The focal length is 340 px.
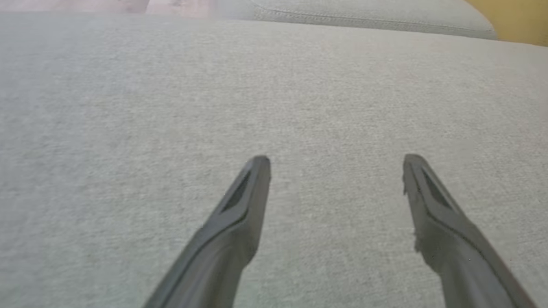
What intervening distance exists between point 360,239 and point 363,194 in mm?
29

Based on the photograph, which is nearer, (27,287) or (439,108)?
(27,287)

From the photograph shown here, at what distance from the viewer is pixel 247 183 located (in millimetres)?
96

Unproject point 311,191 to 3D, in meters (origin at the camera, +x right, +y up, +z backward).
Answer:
(0.021, -0.021, -0.186)

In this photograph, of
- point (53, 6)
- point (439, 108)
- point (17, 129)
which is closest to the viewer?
point (17, 129)

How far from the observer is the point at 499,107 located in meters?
0.27

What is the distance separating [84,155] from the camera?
198 millimetres

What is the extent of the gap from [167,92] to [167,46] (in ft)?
0.26

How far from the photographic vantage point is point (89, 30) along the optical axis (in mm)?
321

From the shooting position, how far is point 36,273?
0.497 feet

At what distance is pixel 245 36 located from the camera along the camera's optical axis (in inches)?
13.03

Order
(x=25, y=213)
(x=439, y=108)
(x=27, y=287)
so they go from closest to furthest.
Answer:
(x=27, y=287), (x=25, y=213), (x=439, y=108)

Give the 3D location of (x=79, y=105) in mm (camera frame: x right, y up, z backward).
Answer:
(-119, 31, -229)

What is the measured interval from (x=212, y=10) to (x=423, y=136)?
136.3cm

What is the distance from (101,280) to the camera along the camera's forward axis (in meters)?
0.15

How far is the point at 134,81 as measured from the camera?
25.3 centimetres

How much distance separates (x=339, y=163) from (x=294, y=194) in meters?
0.04

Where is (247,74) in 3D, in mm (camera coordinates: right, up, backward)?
(-20, 64, -271)

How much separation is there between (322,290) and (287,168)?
2.83 inches

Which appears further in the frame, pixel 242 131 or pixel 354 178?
pixel 242 131

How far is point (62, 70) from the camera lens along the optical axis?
26.1 cm

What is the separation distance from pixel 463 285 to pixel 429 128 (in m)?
0.19

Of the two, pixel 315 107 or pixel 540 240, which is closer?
pixel 540 240
